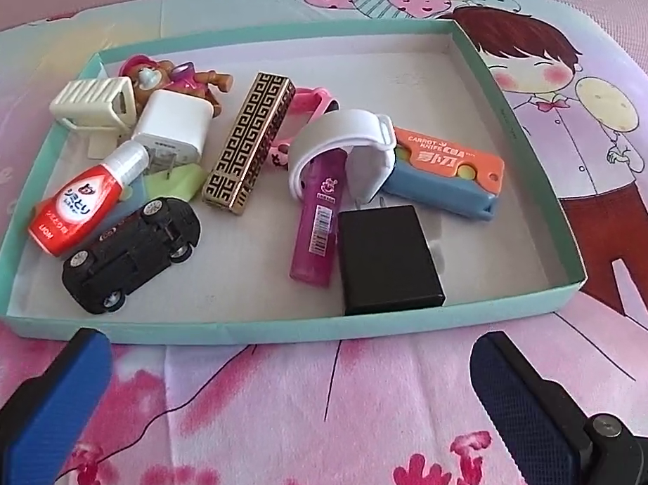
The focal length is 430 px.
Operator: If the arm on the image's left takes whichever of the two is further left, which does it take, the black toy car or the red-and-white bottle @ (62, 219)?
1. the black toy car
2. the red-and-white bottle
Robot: 2. the red-and-white bottle
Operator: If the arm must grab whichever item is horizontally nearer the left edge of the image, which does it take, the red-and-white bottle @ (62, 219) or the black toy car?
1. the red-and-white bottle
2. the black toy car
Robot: 1. the red-and-white bottle
